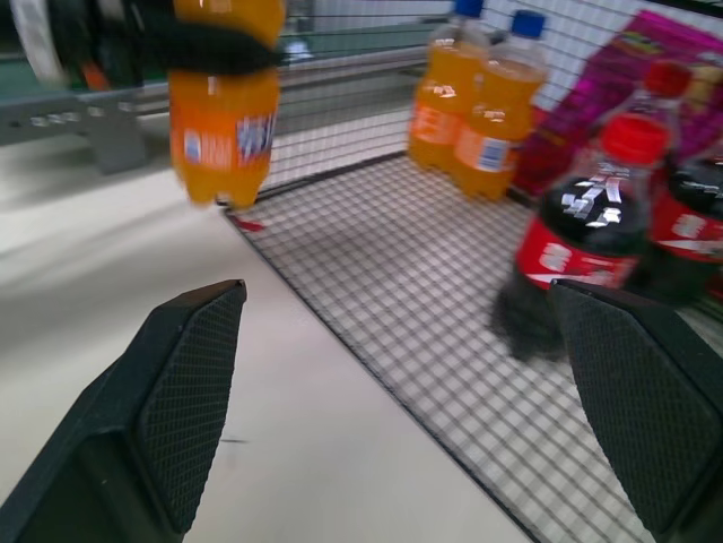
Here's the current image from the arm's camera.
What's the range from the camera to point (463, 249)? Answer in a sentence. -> The depth of point (463, 249) is 38.0 centimetres.
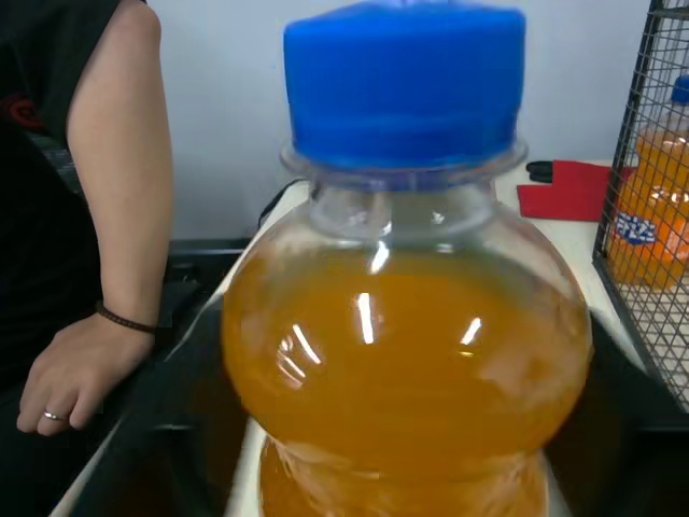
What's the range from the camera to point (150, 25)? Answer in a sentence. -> The depth of point (150, 25) is 38.0 centimetres.
